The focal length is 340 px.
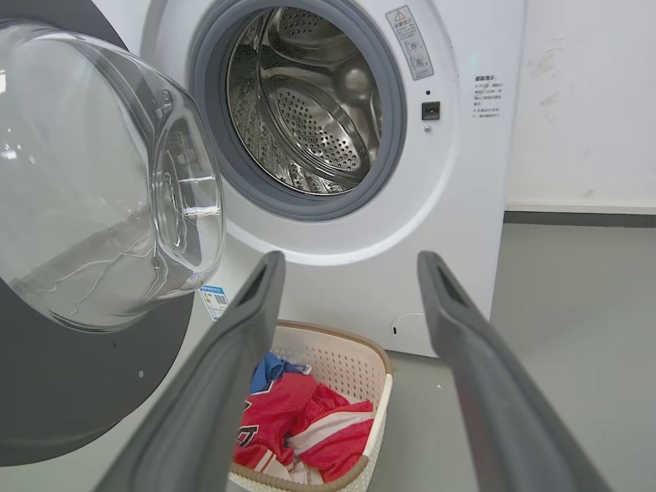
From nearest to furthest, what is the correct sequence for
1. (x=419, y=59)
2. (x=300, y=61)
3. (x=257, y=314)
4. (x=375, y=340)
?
(x=257, y=314)
(x=419, y=59)
(x=375, y=340)
(x=300, y=61)

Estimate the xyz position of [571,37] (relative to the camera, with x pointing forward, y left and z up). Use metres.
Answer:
(0.760, -0.587, 0.503)

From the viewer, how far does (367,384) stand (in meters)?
0.594

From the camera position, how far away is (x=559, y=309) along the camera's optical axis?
72.9 cm

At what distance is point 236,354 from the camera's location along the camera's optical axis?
78 mm

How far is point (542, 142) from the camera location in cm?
90.0

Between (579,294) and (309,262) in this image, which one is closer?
(309,262)

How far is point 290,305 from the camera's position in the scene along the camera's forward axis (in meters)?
0.691

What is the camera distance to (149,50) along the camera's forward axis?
0.511m

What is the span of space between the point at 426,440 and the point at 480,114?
1.669ft

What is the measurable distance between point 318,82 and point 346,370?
66.6 centimetres

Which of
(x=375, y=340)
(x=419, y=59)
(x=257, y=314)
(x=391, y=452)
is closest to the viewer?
(x=257, y=314)

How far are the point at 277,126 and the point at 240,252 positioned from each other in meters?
0.430

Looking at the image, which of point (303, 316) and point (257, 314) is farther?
point (303, 316)

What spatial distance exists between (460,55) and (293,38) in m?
0.560

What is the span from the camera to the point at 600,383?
0.572m

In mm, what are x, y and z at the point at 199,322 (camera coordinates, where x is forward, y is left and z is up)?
(831, 312, -184)

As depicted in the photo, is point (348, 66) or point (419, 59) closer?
point (419, 59)

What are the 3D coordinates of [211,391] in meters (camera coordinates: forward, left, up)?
(0.069, 0.023, -0.029)

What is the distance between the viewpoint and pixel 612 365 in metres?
0.595

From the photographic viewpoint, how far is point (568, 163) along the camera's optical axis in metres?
0.903

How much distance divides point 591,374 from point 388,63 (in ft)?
2.125

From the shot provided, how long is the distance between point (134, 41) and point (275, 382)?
1.806ft
